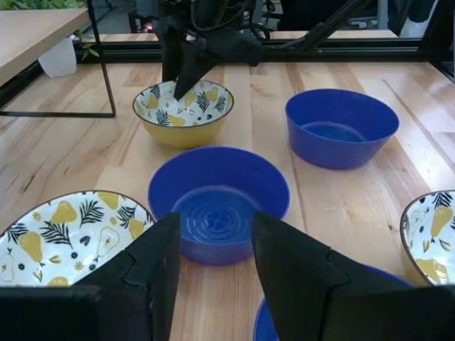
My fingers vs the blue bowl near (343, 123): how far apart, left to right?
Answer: 18.7cm to the right, more or less.
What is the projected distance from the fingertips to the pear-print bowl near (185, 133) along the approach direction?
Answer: Estimated 24.6cm.
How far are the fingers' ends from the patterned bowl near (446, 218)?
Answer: 22.8cm away.
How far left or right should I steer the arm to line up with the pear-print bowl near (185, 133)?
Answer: It comes to 1.7cm to the left.
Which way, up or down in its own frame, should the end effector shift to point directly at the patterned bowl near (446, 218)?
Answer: Go down.
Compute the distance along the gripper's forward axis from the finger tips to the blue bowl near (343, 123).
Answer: Roughly 29.8cm.
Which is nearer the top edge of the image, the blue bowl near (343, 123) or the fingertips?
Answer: The blue bowl near (343, 123) is nearer the top of the image than the fingertips.
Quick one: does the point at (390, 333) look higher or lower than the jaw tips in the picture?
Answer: The point at (390, 333) is lower in the picture.
